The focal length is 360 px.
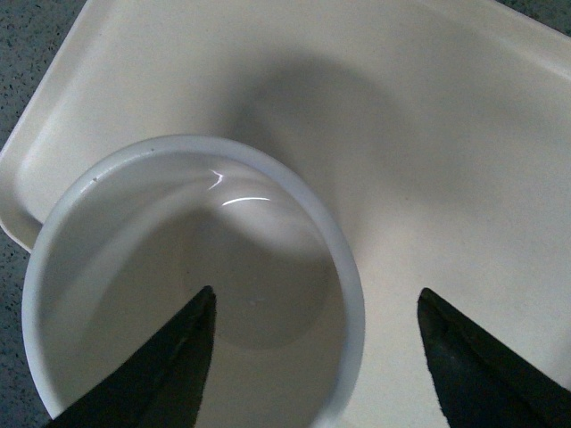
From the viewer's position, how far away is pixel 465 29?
0.552 ft

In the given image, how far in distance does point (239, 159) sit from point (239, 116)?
101 millimetres

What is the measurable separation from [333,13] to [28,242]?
0.658ft

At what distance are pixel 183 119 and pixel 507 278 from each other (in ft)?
0.57

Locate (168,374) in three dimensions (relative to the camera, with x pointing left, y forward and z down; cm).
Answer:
(2.3, 6.8, 3.0)

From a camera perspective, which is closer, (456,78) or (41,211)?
(456,78)

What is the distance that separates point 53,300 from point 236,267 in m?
0.09

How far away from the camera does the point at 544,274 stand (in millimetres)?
158

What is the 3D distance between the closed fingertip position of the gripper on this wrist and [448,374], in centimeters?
3.8

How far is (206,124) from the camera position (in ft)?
0.60

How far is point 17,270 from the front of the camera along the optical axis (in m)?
0.20

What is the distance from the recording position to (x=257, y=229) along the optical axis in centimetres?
17.6

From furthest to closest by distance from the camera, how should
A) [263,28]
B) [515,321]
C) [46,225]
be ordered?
[263,28] > [515,321] > [46,225]

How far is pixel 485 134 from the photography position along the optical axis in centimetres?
16.5

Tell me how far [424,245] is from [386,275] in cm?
2.2

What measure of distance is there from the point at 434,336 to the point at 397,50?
0.463 feet

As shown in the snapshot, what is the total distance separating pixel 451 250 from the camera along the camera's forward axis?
16.4 centimetres

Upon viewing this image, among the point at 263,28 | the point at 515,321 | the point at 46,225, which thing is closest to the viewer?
the point at 46,225

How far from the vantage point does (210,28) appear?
7.37 inches

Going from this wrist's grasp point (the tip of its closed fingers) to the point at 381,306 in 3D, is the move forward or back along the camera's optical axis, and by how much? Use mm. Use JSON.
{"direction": "forward", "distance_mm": 66}

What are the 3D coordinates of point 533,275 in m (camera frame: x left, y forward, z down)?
(-0.112, 0.158, 0.026)

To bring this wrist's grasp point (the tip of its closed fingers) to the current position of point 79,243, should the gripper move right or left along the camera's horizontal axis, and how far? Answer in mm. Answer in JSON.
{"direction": "left", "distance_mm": 69}

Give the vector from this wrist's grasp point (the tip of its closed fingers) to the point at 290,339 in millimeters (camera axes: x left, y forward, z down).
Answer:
(6, 70, 36)

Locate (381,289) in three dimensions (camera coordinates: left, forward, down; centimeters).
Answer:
(-4.5, 16.6, 3.3)

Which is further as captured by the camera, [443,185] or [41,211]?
[41,211]

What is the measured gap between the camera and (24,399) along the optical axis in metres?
0.19
